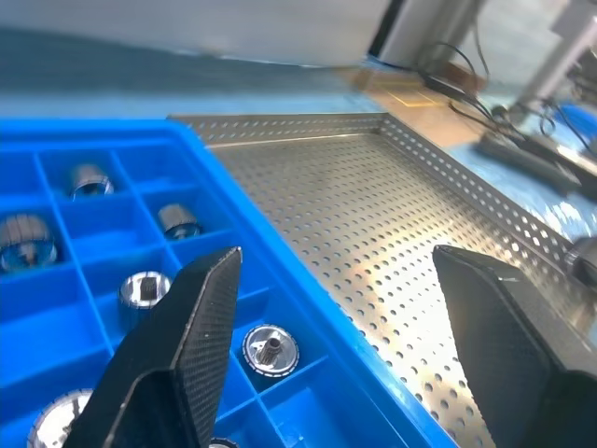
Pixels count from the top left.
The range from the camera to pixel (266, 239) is 244mm.
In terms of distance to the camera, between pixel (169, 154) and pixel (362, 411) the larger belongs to pixel (169, 154).
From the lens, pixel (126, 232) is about 270mm away.
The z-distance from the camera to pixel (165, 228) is 256mm.
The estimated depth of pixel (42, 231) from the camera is 210mm.
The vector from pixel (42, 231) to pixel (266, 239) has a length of 132mm.
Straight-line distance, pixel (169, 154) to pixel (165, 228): 89mm.
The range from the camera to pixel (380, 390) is 187mm.
